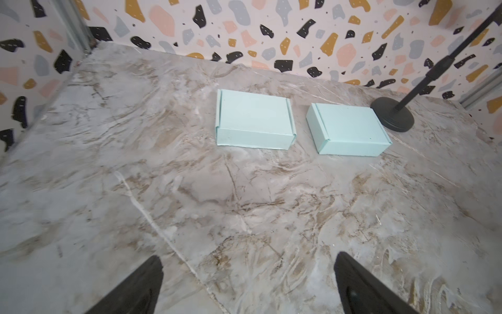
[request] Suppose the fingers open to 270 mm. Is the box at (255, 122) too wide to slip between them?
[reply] Nope
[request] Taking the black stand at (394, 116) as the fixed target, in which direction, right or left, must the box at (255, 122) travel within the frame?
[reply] Right
